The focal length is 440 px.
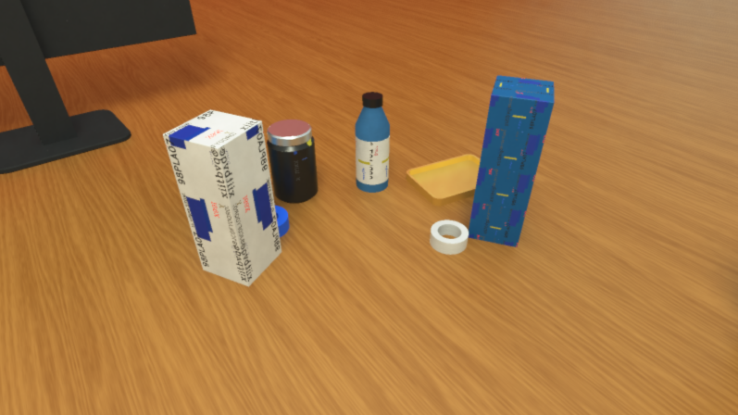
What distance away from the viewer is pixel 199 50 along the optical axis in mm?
1328

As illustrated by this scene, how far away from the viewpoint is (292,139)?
1.991 ft

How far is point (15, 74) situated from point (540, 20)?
163.8 cm

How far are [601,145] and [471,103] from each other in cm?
29.5

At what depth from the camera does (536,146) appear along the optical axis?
19.70 inches

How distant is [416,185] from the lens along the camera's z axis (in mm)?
700

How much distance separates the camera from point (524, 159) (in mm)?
514

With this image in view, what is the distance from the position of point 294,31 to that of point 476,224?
1.187 metres

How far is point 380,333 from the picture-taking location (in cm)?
47.1

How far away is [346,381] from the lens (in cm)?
42.5

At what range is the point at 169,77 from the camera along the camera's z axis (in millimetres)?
1132

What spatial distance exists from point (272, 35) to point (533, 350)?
1343 mm

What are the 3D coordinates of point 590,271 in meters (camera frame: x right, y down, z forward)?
(0.280, 0.081, 0.548)

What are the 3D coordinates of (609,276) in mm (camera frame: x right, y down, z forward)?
(301, 86, 541)

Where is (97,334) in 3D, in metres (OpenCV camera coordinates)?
(-0.287, 0.135, 0.472)

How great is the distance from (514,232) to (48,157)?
778 mm

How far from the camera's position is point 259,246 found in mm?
528
